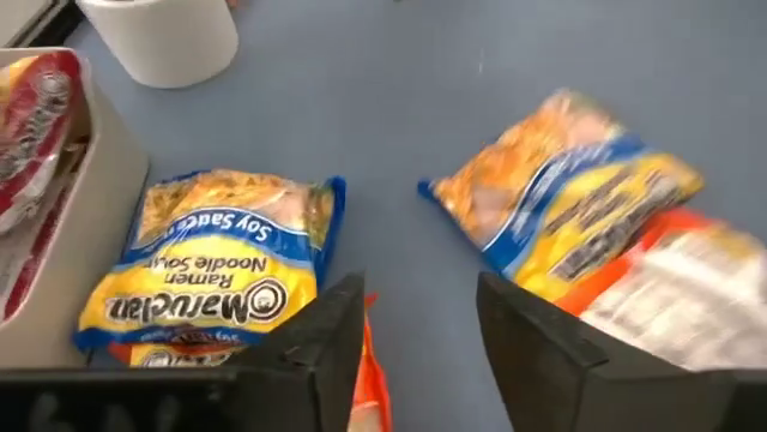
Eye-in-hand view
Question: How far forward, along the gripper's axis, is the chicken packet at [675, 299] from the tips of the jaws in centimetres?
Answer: Looks like 6.8 cm.

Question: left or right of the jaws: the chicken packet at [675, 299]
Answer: The answer is right.

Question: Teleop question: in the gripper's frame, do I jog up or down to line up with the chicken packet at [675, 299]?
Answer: In gripper coordinates, the vertical direction toward the chicken packet at [675, 299] is down.

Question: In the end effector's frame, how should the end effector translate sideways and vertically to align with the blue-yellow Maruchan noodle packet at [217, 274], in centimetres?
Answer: It's 10.1 cm left and 4.3 cm down in the gripper's frame.

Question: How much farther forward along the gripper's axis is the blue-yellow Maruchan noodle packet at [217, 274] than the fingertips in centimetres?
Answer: I'd say 8.8 cm.

